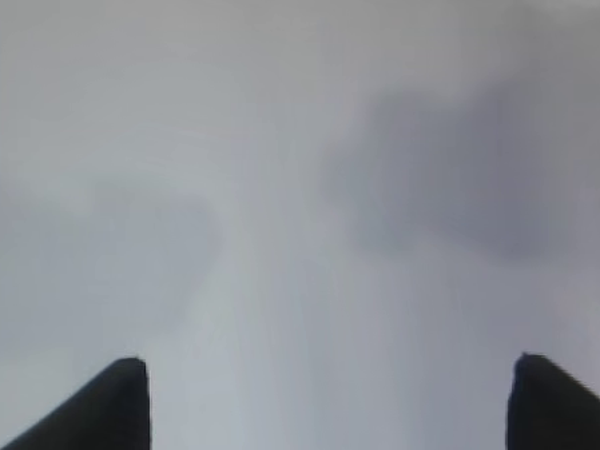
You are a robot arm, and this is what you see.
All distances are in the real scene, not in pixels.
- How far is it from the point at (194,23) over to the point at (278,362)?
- The real-world distance between the point at (194,23) and the point at (278,362) is approximately 14.8 centimeters.
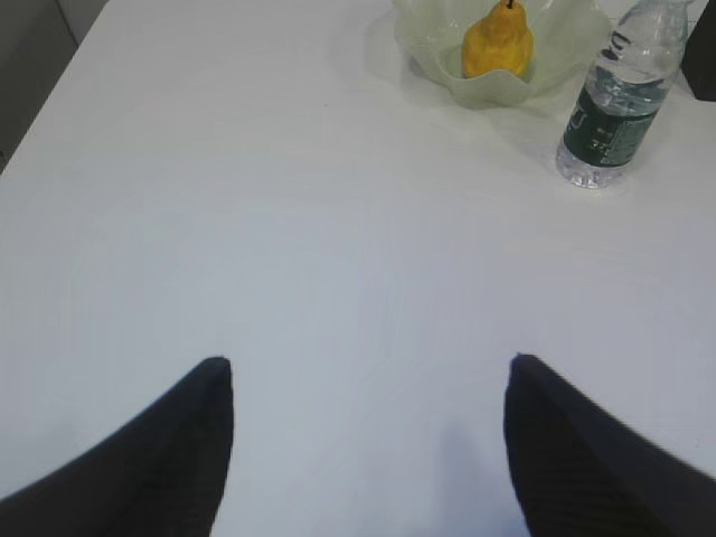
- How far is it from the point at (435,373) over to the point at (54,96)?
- The real-world distance between the point at (435,373) and the point at (54,96) is approximately 44.9 centimeters.
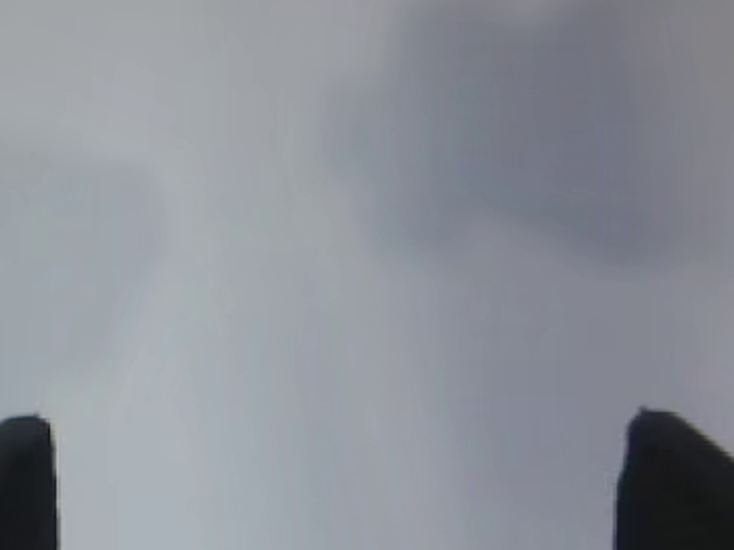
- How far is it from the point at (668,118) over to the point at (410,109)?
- The real-world distance between the point at (668,118) and the point at (410,109) is approximately 6.9 centimeters.
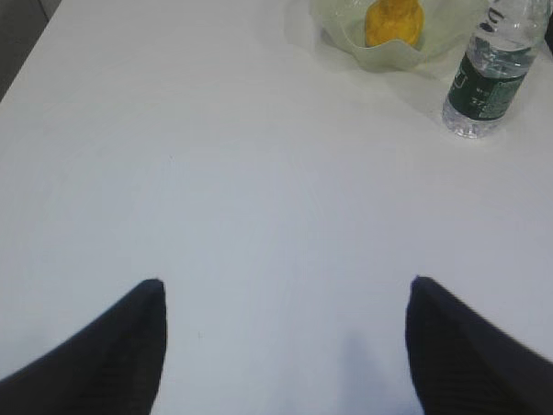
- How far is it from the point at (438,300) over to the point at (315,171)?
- The real-world distance between the point at (438,300) and the point at (315,171) is approximately 34.7 centimeters.
